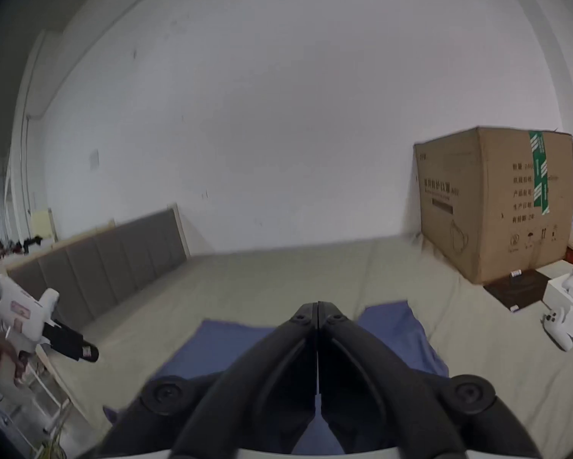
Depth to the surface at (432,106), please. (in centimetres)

Approx. 85.0cm

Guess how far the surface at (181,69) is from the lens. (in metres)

Approx. 1.131m

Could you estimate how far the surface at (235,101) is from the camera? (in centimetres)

Approx. 111.2cm

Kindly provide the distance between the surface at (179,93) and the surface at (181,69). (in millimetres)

Approx. 193mm

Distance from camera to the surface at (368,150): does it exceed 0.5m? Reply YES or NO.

YES

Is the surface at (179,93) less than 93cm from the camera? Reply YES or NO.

NO

